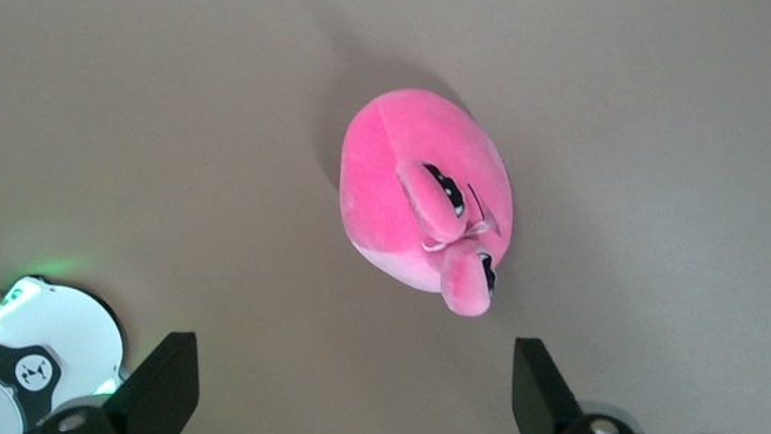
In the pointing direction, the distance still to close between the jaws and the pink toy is 208 mm.
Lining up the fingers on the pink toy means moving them 33 mm right and 36 mm up.
